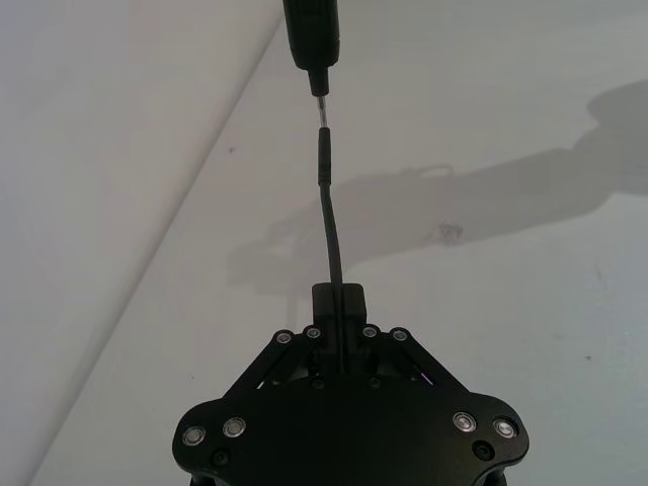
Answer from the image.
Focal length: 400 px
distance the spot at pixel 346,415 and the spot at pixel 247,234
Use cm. 29.7 centimetres
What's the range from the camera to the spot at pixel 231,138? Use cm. 50.1 centimetres
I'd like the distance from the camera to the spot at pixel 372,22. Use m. 0.580 metres
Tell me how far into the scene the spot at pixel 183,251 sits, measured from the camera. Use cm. 40.7 centimetres
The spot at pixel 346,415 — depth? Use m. 0.105 metres
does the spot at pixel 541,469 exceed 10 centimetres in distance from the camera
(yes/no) yes
